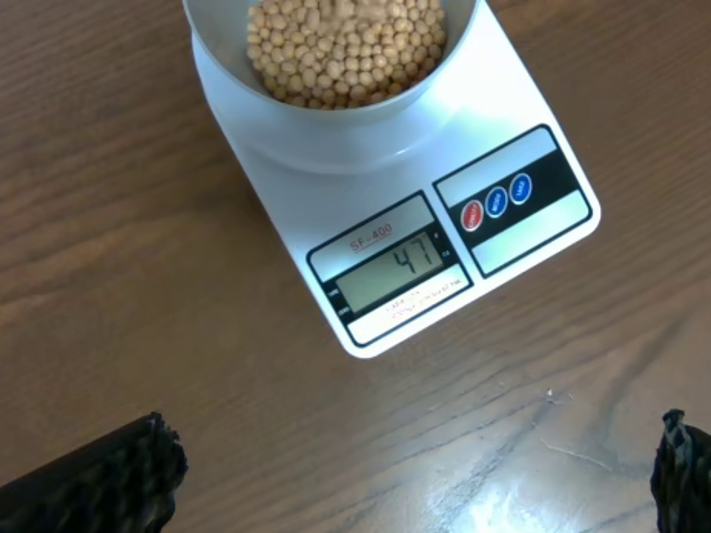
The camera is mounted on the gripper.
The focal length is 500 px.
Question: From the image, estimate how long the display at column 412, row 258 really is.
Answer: 5.1cm.

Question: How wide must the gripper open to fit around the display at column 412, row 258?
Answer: 1.8cm.

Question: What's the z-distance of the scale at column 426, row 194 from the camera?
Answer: 25.1cm.

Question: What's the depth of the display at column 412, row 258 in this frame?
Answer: 25.2cm.

